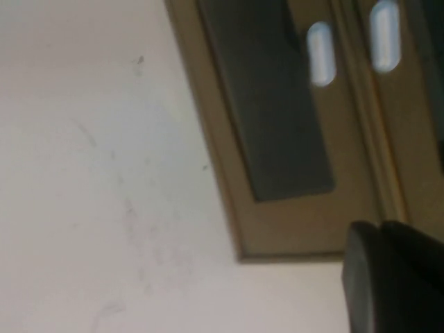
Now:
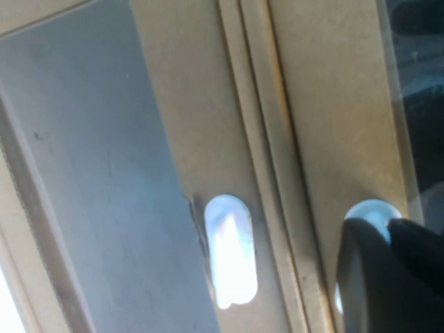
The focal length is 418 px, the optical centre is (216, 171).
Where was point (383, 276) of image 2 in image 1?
on the gripper
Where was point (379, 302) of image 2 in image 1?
on the gripper
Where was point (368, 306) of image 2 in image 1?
on the gripper
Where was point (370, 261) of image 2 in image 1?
on the gripper
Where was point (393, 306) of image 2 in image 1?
on the gripper
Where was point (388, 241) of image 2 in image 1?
on the gripper
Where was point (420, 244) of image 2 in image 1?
on the gripper
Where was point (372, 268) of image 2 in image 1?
on the gripper
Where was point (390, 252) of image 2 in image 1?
on the gripper
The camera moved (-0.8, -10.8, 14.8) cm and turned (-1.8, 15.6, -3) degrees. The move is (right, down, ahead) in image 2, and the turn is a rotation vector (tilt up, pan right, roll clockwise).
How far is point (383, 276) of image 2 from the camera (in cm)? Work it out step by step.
In image 1: it moves with the camera, so can't triangulate
Estimated depth ≈ 7.9 cm
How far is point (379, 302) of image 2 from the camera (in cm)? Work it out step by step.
In image 1: it moves with the camera, so can't triangulate
Estimated depth ≈ 6.8 cm
